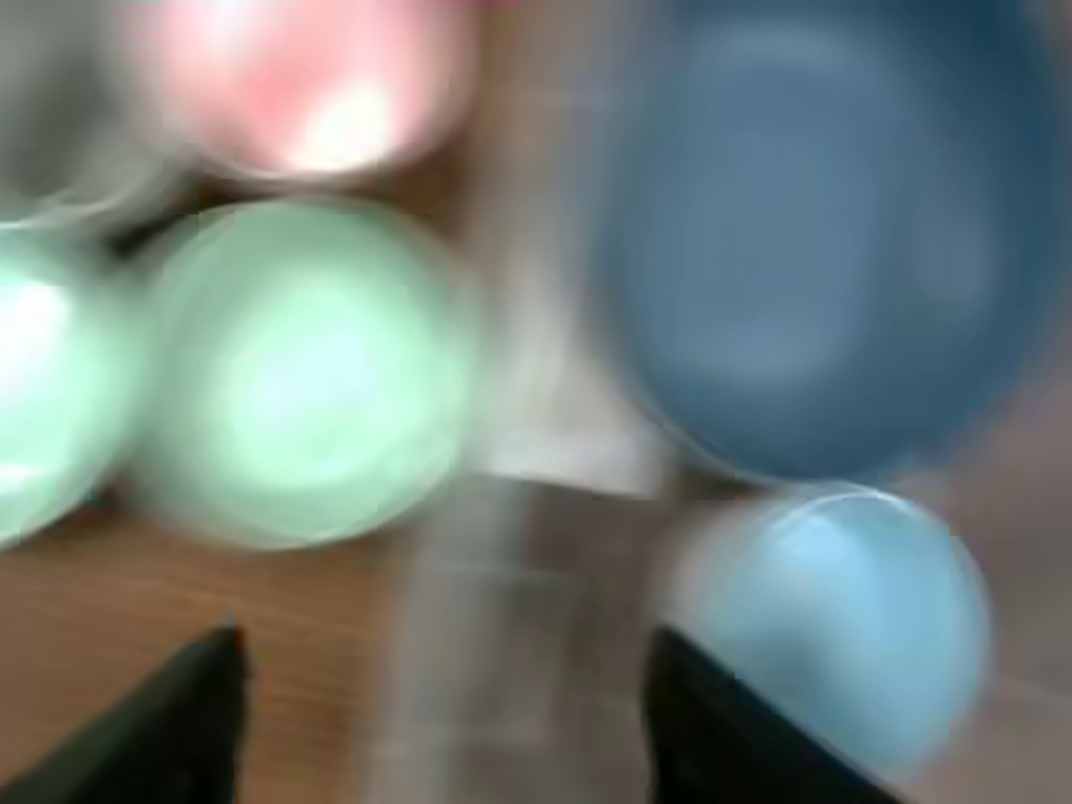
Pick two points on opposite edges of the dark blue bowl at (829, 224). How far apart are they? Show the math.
Physical size ≈ 18.2 cm
Edge pixels: (592, 241), (1066, 241)
Size in pixels = 1066 - 592 = 474 px
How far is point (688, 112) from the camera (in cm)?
31.1
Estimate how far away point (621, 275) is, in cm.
30.6
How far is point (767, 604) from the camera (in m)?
0.329
